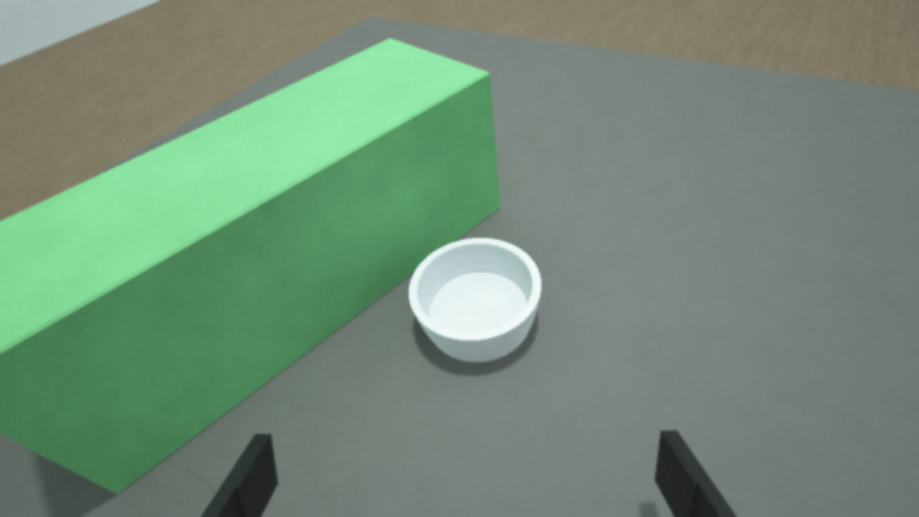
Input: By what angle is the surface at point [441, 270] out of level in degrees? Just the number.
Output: 81
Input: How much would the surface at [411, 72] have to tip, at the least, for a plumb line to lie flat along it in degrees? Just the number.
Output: 90
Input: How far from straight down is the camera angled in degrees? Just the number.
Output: 44
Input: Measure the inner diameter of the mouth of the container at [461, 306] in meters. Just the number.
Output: 0.044
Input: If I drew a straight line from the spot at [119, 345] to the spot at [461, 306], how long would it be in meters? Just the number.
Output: 0.113
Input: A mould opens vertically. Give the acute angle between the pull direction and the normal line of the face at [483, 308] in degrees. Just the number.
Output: 0
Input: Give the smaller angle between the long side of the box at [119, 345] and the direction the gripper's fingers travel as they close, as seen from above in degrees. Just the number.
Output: 43
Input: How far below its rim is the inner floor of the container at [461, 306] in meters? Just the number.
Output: 0.015
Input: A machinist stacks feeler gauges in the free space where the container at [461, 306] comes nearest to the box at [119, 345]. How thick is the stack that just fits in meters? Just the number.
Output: 0.015
